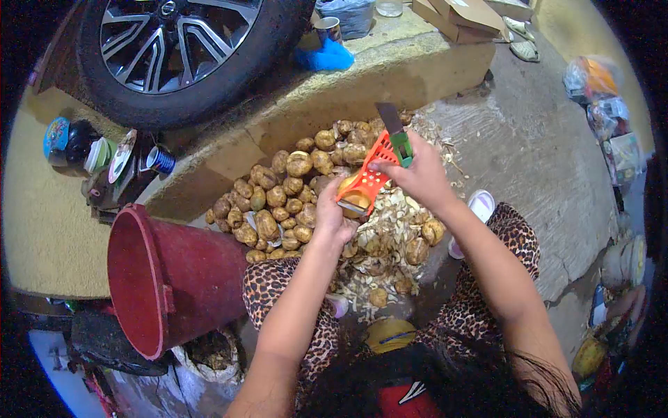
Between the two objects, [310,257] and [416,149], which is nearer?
[416,149]

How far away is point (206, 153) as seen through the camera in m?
0.595

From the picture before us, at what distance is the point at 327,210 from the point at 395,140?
143 mm

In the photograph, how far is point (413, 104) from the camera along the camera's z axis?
29.30 inches

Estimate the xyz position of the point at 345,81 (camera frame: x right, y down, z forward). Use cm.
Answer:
(3.7, -36.1, 54.0)

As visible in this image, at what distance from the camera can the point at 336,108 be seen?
64.8cm

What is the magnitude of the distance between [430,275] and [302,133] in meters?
0.675

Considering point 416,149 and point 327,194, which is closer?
point 416,149

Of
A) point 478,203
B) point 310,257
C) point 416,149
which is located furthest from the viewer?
point 478,203

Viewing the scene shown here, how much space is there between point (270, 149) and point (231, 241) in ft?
1.175

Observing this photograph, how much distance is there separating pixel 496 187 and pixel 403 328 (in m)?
0.609

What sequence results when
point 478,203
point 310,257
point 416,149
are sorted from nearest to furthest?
point 416,149 < point 310,257 < point 478,203

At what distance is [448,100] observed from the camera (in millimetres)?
742

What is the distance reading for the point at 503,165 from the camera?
24.94 inches

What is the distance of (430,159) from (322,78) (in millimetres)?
449

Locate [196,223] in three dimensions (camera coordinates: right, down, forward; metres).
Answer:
(-0.651, 0.078, 0.876)

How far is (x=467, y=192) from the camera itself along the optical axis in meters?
0.680

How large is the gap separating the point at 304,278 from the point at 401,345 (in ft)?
0.961

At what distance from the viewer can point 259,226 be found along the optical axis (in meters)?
0.717

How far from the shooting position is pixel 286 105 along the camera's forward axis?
55.6 cm

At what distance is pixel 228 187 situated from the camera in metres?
0.800

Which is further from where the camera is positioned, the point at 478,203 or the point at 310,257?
the point at 478,203

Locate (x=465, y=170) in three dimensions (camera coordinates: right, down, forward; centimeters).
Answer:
(49.8, -14.1, 69.0)
